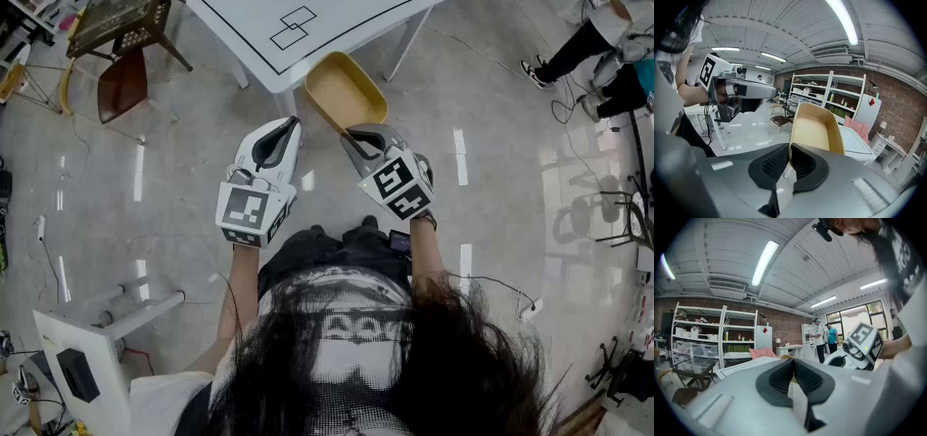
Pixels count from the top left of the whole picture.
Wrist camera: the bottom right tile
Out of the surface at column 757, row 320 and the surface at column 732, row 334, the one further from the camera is the surface at column 757, row 320.
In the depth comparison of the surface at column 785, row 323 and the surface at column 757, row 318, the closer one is the surface at column 757, row 318.
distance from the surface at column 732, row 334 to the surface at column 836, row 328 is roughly 5.5 meters
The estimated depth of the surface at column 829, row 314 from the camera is 4.1 meters.
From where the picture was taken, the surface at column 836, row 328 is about 3.8 meters away.
